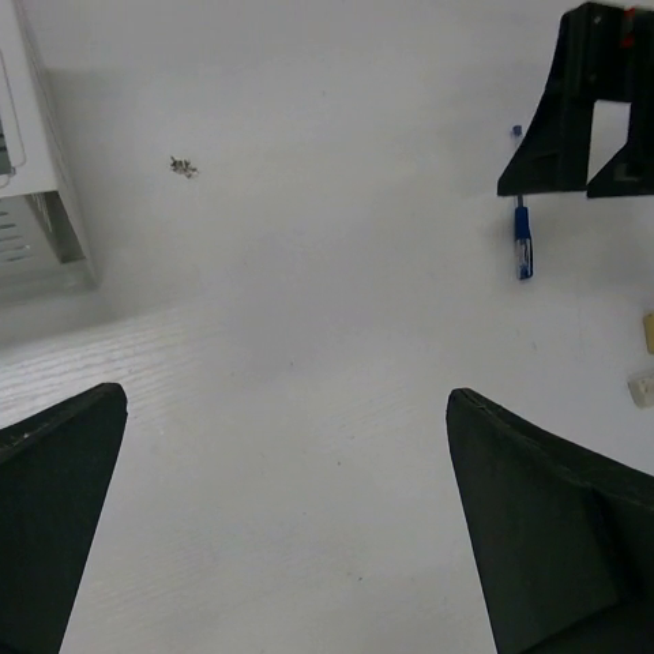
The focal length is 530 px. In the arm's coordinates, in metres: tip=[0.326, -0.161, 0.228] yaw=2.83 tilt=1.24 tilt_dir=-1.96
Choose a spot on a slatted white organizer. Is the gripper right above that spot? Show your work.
Slatted white organizer: at (3, 228)
Where the gripper would land: (225, 470)
Offset right in the image: about -0.128 m
Offset up in the image: about 0.110 m
Image right, in the arm's axes = (cos(yaw), sin(yaw)) = (cos(2.83), sin(2.83)) = (-0.952, 0.307)
Image up, in the arm's axes = (-sin(yaw), cos(yaw)) = (-0.307, -0.952)
Move = offset right * image right + offset up * image up = -0.128 * (-0.952, 0.307) + 0.110 * (-0.307, -0.952) = (0.088, -0.144) m
Target = tip + move = (0.326, -0.161) + (0.088, -0.144) = (0.414, -0.305) m
Distance to move = sqrt(0.088^2 + (-0.144)^2) = 0.169 m
Lined up (within 0.02 m)? 0.169 >= 0.02, so no
